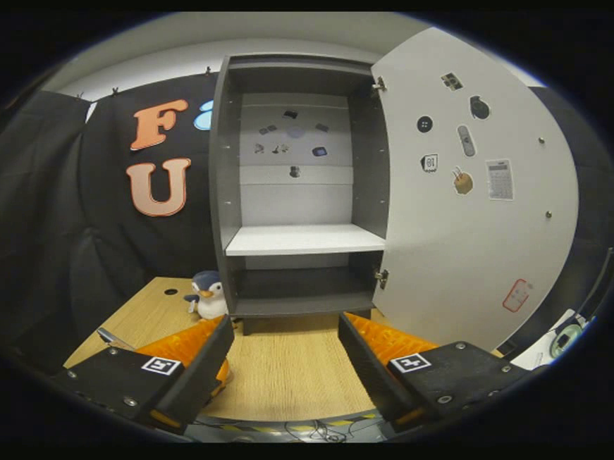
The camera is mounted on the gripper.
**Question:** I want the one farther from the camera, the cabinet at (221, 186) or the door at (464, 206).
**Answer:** The cabinet, it's more distant.

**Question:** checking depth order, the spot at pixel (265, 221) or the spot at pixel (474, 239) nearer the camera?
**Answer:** Should be the spot at pixel (474, 239).

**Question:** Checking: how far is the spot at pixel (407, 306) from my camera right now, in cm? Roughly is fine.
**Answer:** I'd say 42 cm.

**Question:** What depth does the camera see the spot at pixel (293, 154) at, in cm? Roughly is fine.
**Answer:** Around 76 cm.

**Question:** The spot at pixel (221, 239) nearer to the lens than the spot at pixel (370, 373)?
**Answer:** No.

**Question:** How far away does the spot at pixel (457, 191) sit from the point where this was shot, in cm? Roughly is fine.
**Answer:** Roughly 27 cm from the viewpoint.

